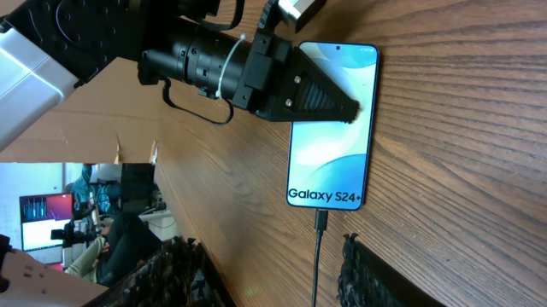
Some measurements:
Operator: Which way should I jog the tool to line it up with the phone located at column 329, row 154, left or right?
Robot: right
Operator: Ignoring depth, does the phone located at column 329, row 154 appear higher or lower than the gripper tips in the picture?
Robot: higher
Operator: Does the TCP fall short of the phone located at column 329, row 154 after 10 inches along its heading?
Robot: no
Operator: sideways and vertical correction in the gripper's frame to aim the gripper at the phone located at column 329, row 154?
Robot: 2.2 inches to the right; 1.7 inches down
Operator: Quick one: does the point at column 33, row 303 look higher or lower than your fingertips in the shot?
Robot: lower
